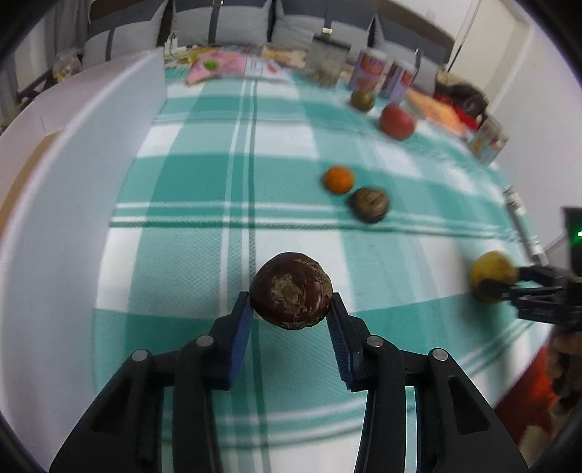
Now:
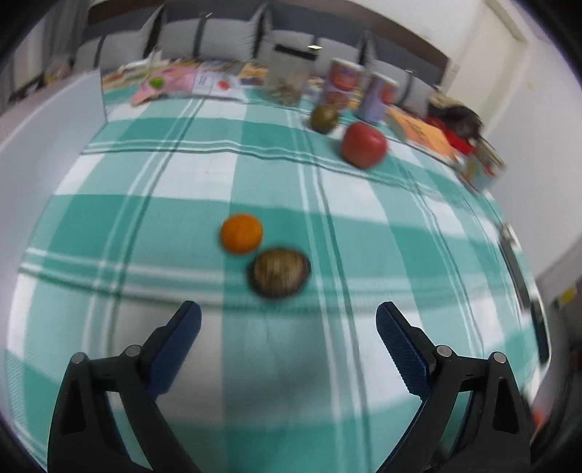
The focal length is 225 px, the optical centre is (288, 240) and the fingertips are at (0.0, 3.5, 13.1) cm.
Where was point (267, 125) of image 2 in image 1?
[320, 103]
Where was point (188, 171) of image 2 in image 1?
[276, 137]
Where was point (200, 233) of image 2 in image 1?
[306, 180]
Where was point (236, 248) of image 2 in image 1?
[338, 189]
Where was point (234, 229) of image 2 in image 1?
[335, 175]
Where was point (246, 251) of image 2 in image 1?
[345, 191]
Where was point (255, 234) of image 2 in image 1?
[350, 179]
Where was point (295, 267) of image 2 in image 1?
[384, 198]
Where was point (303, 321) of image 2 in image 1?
[391, 237]
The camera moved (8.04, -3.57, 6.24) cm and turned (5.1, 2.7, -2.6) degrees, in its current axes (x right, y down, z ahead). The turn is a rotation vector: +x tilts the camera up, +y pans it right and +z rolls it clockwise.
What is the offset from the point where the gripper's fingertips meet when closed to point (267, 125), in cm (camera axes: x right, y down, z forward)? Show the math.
Same point in image 1: (320, 103)
Lens distortion: too large to triangulate
Estimated depth ≈ 29.8 cm
Right of the camera ≈ -3.1 cm
Down from the camera ≈ -16.9 cm
Offset = (right, down, depth) − fingertips = (-3.1, -16.9, 29.8) − (0.0, 3.5, 13.1) = (-3.1, -20.4, 16.7) cm
Between the fingers? no
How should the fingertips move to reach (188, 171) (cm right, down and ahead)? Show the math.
Same point in image 1: (276, 137)
Lens distortion: too large to triangulate
Estimated depth ≈ 20.6 cm
Right of the camera ≈ -10.1 cm
Down from the camera ≈ -7.1 cm
Offset = (right, down, depth) − fingertips = (-10.1, -7.1, 20.6) − (0.0, 3.5, 13.1) = (-10.1, -10.6, 7.5) cm
Between the fingers? no
